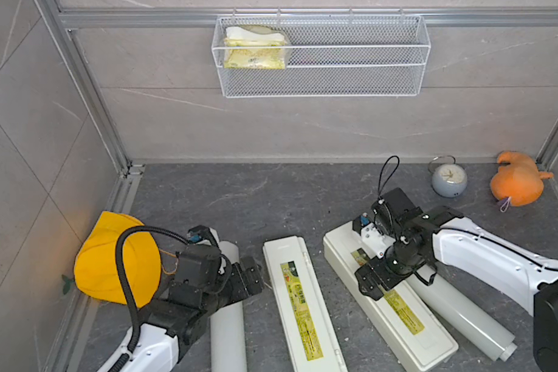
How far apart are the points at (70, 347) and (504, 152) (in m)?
1.173
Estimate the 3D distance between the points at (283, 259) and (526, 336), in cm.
52.4
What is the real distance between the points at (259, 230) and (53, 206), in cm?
45.4
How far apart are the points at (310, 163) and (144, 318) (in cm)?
73.6
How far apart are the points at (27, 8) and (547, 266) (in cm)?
101.4
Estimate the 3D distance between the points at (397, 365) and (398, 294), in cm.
13.9
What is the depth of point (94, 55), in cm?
101.4
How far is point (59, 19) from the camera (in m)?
0.921
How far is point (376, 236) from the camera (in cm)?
83.9
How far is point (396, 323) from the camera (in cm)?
84.2
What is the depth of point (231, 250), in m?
1.004
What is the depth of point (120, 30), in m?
0.967
